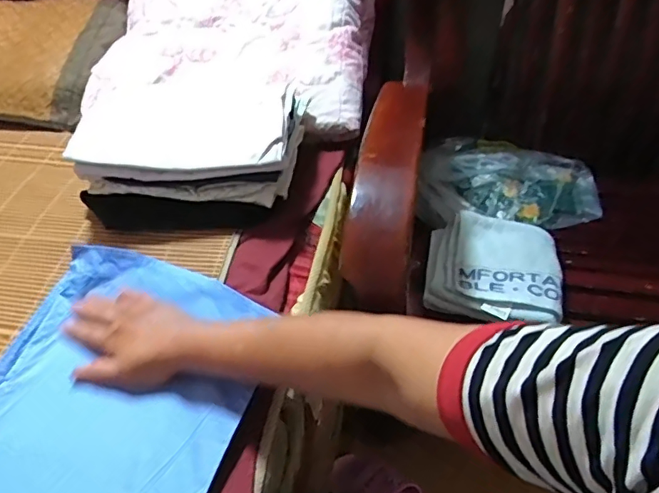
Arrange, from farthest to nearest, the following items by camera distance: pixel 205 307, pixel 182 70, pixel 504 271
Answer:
1. pixel 182 70
2. pixel 504 271
3. pixel 205 307

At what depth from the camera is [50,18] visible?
100.5 cm

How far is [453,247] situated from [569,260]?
0.186 m

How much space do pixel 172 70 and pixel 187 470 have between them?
642 mm

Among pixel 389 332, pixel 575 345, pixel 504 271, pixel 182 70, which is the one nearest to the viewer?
pixel 575 345

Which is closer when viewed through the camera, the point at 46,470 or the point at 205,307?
the point at 46,470

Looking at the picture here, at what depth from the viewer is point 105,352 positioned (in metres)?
0.568

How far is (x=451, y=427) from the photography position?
1.160 ft

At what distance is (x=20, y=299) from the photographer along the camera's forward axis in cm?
64.9

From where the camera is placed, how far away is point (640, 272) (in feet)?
2.528

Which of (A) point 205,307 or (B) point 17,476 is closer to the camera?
(B) point 17,476

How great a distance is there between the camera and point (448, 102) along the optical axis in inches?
42.25

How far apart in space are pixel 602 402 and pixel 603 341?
33 millimetres

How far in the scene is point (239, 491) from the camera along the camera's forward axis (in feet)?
1.582

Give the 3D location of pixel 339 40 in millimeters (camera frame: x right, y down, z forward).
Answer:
(16, -323, 838)

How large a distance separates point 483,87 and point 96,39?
727 mm

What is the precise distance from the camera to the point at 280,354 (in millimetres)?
455

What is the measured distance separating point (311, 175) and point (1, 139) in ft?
1.753

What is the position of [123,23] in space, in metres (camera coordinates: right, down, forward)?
(-0.375, -0.408, 0.979)

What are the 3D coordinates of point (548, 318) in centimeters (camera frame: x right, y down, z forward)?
(27.9, 9.1, 68.5)

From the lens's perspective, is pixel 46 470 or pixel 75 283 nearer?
pixel 46 470

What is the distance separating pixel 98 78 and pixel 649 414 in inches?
33.78

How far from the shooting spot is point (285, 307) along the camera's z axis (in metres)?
0.629
